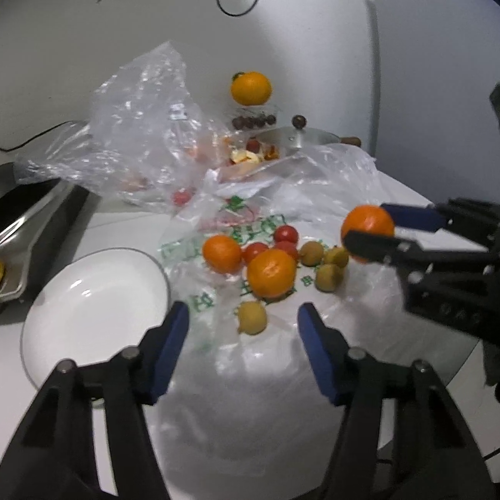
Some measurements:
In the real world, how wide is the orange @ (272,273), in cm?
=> 4.4 cm
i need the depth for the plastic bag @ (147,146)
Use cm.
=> 30.5 cm
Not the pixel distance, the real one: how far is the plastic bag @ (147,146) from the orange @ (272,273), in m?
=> 0.261 m
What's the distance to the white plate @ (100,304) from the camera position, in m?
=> 0.211 m
